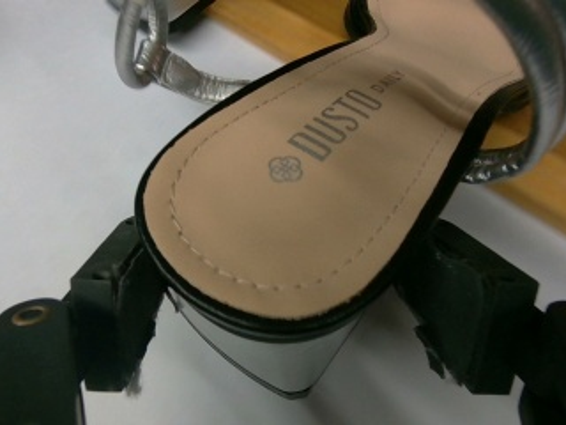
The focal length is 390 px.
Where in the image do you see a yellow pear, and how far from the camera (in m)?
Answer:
This image doesn't seem to have a yellow pear in it.
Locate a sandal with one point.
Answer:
column 298, row 193
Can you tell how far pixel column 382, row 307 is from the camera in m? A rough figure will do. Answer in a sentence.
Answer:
Measured from the camera, pixel column 382, row 307 is 0.14 m away.
